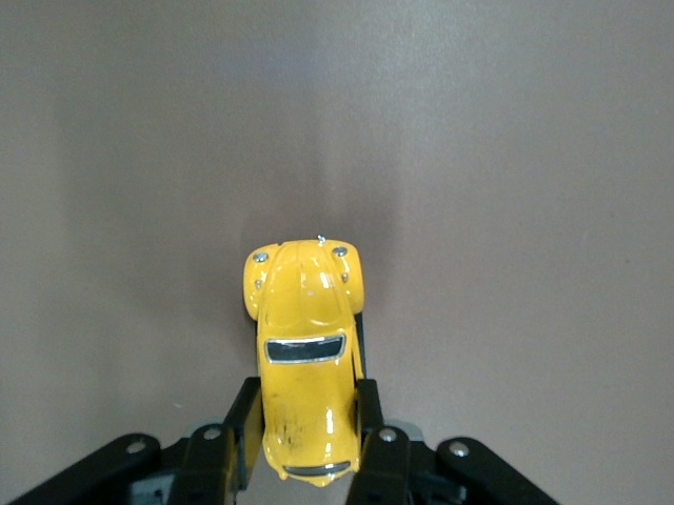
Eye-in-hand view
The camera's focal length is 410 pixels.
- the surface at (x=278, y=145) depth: 17 cm
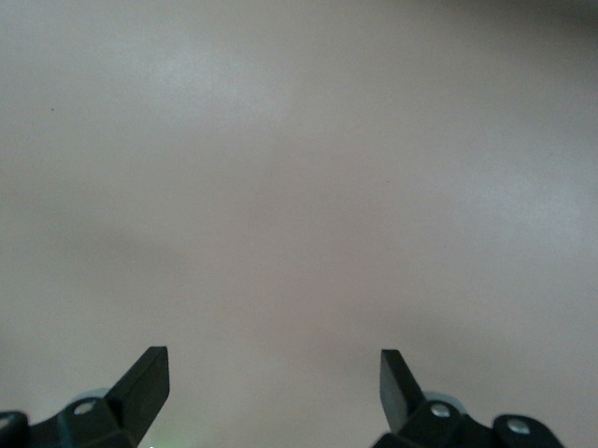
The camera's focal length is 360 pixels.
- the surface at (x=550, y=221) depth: 53 cm
